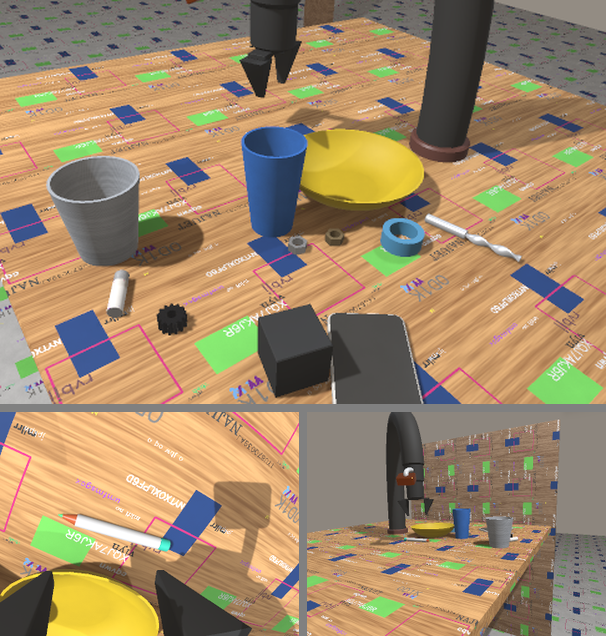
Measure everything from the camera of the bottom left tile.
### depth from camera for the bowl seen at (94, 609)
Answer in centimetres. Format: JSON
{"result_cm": 27.8}

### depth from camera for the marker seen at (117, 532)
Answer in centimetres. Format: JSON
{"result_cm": 22.0}

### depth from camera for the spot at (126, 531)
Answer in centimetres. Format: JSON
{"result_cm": 22.3}

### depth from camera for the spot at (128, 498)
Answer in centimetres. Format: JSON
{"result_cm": 21.7}

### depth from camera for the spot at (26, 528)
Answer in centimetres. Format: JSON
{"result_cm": 21.7}

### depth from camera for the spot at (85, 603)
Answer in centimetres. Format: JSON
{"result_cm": 27.1}

